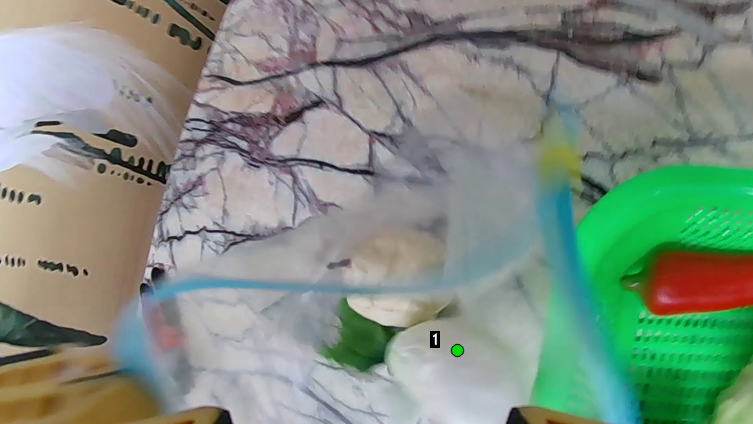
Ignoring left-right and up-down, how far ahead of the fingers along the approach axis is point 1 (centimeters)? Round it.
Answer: roughly 14 cm
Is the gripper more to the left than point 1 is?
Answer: yes
